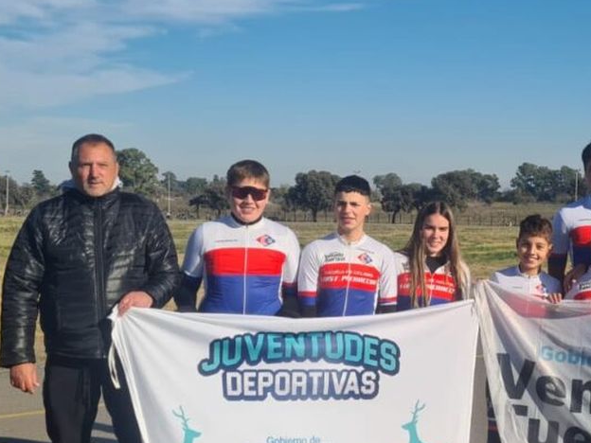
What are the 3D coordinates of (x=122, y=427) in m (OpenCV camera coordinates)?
(-0.93, 1.14, 5.03)

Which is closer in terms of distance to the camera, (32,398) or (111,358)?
(111,358)

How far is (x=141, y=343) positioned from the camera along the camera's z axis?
494cm

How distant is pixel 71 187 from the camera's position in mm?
5084

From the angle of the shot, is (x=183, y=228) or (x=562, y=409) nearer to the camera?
(x=562, y=409)

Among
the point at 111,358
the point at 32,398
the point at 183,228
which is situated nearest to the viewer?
the point at 111,358

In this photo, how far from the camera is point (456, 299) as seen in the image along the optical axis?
5.34 metres

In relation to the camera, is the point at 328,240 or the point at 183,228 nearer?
the point at 328,240

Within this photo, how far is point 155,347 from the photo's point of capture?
4954 millimetres

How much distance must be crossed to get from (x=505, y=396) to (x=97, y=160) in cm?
270

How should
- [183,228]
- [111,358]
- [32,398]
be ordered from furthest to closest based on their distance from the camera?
[183,228] > [32,398] > [111,358]

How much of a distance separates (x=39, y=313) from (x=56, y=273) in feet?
1.12

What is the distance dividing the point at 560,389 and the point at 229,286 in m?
2.06

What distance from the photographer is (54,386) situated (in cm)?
492

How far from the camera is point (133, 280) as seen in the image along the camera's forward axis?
510 cm

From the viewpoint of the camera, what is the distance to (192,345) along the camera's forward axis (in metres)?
4.99

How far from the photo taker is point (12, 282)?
16.3 feet

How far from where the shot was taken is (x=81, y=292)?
496 centimetres

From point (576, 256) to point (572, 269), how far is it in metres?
0.12

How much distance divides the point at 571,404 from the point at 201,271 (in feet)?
7.69

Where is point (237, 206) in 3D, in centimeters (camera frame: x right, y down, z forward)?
(-33, -8, 524)

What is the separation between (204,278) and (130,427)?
944mm

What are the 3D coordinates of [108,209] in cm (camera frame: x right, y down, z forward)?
(-100, -6, 504)
